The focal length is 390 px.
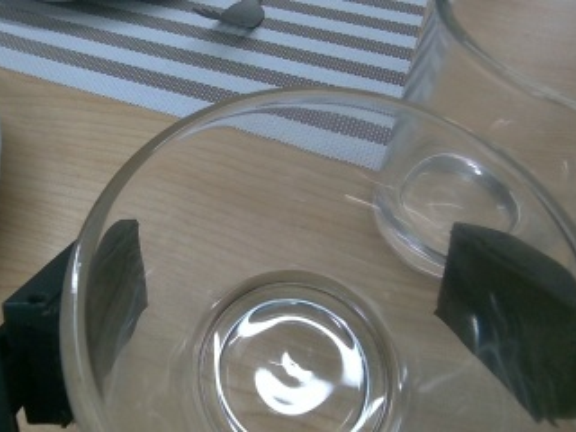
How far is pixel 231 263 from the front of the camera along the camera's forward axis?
130 millimetres

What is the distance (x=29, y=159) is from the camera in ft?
0.54

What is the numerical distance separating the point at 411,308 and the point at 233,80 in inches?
5.61

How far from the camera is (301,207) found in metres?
0.14

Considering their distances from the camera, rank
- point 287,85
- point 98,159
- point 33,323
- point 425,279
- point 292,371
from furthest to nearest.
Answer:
1. point 287,85
2. point 98,159
3. point 425,279
4. point 292,371
5. point 33,323

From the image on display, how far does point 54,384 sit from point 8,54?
0.723 feet

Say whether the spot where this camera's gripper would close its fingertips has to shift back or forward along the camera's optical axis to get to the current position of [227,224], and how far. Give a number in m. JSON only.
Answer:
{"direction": "forward", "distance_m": 0.019}

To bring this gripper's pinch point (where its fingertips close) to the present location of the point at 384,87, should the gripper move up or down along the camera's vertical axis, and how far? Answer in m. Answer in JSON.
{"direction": "up", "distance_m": 0.074}

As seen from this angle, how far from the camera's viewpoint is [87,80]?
0.20 m

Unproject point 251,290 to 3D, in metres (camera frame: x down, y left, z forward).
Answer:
(0.024, 0.012, 0.127)

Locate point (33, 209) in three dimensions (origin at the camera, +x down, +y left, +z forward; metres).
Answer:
(-0.003, 0.105, 0.152)

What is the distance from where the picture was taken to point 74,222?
0.15 metres

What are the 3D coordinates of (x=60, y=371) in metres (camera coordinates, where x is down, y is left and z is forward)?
(0.025, 0.036, 0.058)

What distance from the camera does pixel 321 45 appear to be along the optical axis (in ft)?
0.72

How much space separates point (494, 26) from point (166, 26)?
19.2 centimetres

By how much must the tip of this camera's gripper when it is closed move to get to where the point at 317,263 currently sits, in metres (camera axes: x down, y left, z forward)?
(0.008, -0.011, 0.024)

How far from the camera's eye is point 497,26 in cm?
23.8

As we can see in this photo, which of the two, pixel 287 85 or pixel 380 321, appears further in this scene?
pixel 287 85

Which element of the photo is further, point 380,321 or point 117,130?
point 117,130

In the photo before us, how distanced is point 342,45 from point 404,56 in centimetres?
3.4

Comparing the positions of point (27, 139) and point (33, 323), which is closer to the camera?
point (33, 323)

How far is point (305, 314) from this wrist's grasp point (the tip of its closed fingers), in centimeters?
2.4

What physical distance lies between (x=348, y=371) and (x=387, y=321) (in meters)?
0.02

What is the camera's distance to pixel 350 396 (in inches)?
4.03

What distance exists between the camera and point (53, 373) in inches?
2.30

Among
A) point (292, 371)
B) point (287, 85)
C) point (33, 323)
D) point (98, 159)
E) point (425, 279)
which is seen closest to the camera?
point (33, 323)

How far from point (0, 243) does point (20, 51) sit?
12.6 cm
